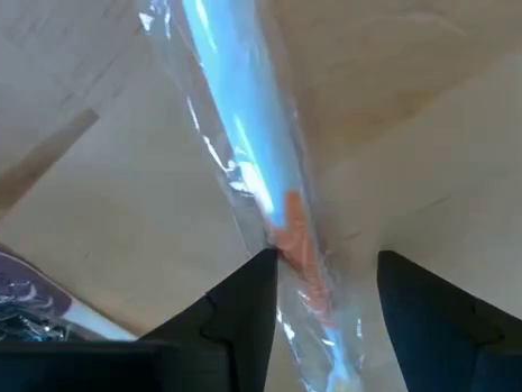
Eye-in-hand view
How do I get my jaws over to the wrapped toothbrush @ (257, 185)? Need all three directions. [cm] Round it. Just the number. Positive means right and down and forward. -2, -3, 0
